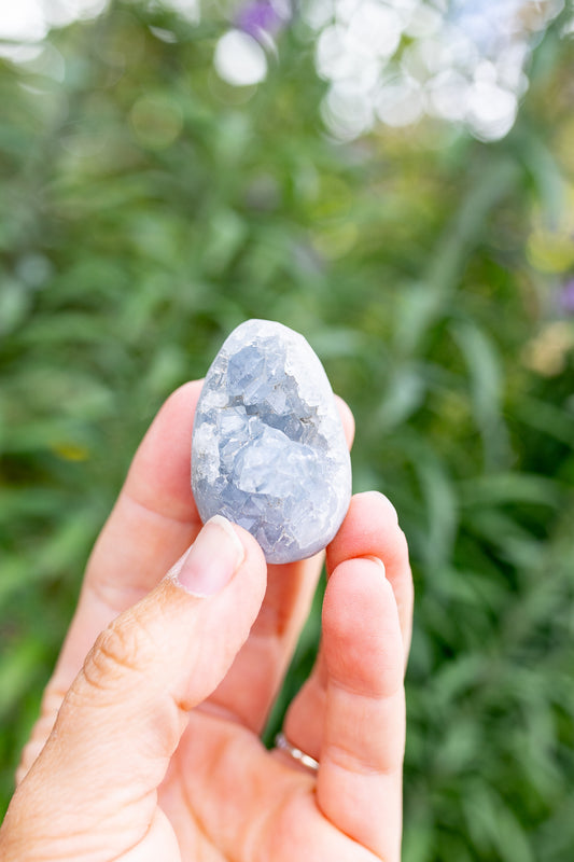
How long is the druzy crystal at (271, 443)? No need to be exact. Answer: About 0.05 m
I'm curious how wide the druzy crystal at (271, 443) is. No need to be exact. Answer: About 0.03 m
